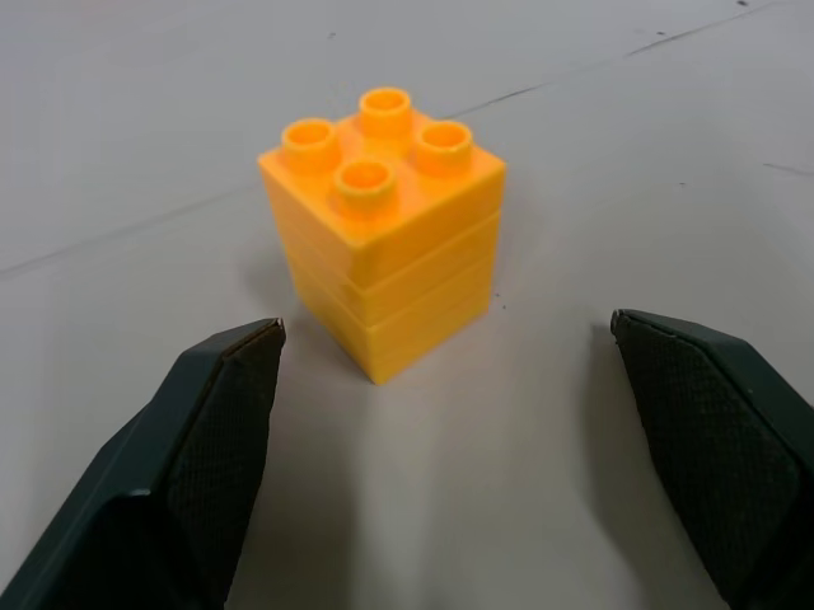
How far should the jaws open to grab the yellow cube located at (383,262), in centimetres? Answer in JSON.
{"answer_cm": 4.7}
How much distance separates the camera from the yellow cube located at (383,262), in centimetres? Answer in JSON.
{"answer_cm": 8.2}
